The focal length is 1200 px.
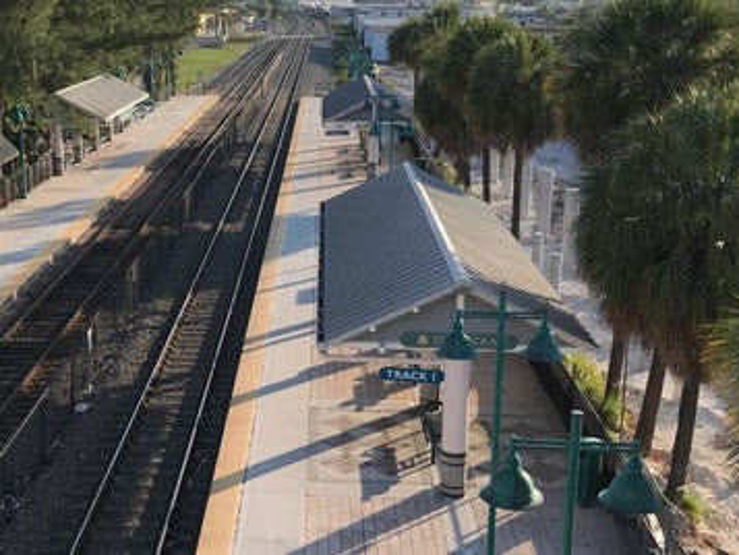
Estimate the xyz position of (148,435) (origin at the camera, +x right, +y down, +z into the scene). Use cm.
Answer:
(-343, 246, 1832)

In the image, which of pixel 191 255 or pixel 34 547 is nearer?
pixel 34 547

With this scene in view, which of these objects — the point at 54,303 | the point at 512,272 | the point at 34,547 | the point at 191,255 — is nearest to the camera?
the point at 34,547

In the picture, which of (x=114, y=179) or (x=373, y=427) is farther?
(x=114, y=179)

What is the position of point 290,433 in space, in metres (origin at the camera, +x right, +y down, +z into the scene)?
(-1.16, 2.30, 17.57)

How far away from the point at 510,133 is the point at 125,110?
25.5m

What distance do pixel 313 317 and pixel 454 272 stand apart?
9549 mm

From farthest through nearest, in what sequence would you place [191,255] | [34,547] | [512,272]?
[191,255], [512,272], [34,547]

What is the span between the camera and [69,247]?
3145cm

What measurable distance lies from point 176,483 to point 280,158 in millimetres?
38092

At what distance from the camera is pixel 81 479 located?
16418 millimetres

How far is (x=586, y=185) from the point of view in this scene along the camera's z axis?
15.8m

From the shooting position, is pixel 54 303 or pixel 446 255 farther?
pixel 54 303

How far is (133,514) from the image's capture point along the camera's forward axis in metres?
15.5

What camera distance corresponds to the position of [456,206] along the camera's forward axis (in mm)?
22355

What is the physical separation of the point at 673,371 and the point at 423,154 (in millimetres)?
32564

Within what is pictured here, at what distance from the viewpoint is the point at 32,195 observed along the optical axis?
39336 mm

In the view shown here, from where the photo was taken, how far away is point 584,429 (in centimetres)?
1660

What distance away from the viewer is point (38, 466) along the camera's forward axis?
16750mm

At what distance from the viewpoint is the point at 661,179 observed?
14.6m

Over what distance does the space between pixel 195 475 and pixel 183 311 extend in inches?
350

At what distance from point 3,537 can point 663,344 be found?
27.0ft

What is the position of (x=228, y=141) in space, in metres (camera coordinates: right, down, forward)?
(-6.55, -6.32, 55.34)
